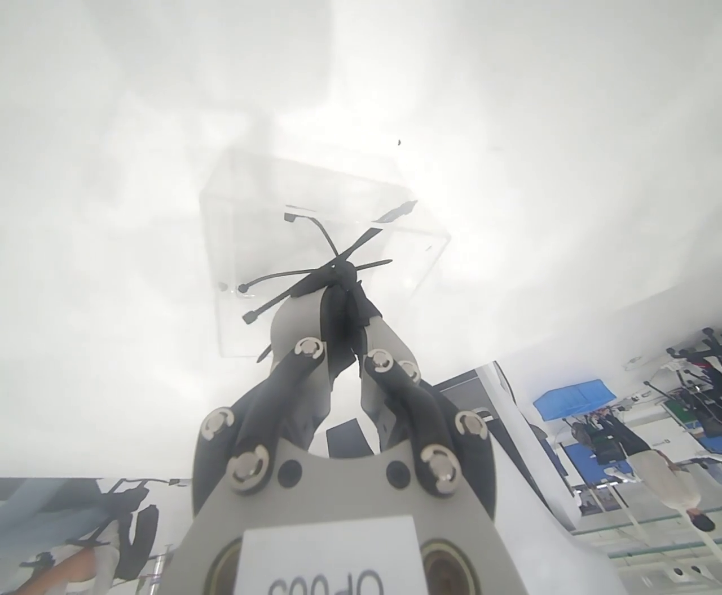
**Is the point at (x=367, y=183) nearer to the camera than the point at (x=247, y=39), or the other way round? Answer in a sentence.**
The point at (x=247, y=39) is closer.

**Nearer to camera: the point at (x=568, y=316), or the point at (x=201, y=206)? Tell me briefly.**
The point at (x=201, y=206).

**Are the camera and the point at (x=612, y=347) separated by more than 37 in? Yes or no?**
yes

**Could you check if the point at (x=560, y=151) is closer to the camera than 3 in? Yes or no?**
no

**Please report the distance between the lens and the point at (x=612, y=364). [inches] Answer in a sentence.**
It's 103.8 in away.

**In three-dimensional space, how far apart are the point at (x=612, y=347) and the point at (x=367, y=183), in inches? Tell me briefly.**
About 128.5 in apart.

